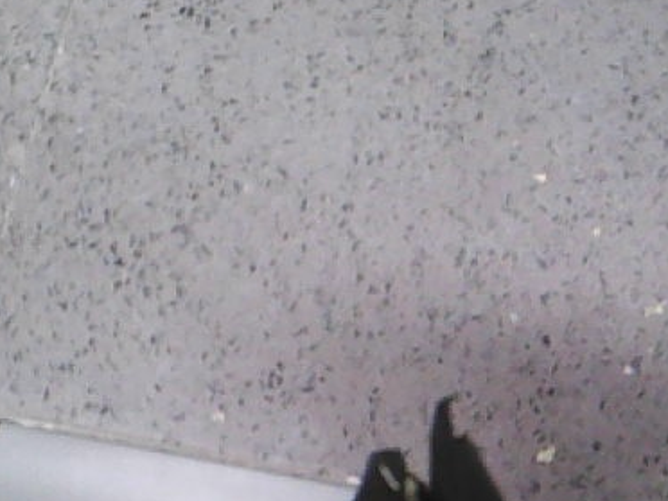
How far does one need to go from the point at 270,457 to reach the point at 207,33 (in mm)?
111

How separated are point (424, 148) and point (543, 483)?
90mm

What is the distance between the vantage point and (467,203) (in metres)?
0.23

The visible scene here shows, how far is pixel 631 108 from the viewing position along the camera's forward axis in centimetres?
23.5

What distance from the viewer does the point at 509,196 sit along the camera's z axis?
0.747ft

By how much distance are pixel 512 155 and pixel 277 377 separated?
84mm

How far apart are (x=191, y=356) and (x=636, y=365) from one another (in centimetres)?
11.0

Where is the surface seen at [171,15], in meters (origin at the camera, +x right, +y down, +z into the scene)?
(-0.042, -0.061, 0.238)

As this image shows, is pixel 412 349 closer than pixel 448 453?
No

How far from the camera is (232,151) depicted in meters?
0.23

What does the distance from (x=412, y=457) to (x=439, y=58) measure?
105 mm

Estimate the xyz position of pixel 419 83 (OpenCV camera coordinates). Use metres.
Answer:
(0.023, -0.044, 0.235)

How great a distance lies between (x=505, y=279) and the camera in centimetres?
22.2

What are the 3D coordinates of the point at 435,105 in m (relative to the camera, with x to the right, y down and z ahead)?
(0.027, -0.039, 0.234)

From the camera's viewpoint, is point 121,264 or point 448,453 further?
point 121,264

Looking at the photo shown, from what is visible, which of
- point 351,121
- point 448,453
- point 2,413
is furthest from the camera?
point 351,121

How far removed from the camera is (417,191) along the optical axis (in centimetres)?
22.8

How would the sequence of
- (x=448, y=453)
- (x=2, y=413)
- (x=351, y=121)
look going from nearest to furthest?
(x=448, y=453) → (x=2, y=413) → (x=351, y=121)

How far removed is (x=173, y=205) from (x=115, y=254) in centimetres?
1.8

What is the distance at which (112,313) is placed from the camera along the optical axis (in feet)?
0.71

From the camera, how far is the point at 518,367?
0.709ft

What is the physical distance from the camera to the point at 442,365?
21.6 cm

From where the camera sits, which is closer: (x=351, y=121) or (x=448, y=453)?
(x=448, y=453)
